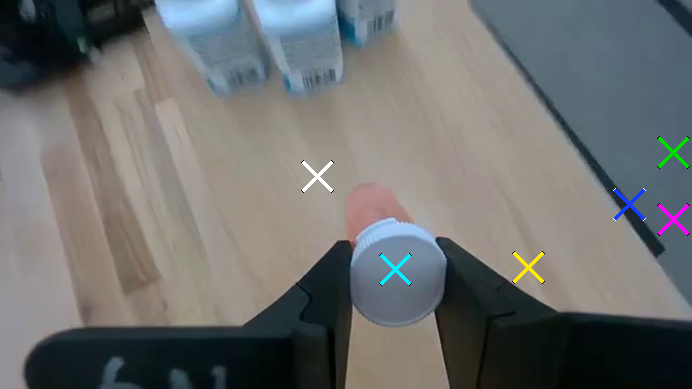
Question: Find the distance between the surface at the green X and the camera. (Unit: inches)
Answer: 45.7in.

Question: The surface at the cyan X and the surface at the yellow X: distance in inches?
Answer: 4.9in.

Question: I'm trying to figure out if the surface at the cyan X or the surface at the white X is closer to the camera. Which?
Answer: The surface at the cyan X.

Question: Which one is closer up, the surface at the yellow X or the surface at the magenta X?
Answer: The surface at the yellow X.

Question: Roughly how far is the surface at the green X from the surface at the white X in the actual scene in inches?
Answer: 57.6in.

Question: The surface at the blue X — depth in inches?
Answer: 44.1in.

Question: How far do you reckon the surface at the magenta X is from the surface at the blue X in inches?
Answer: 5.0in.

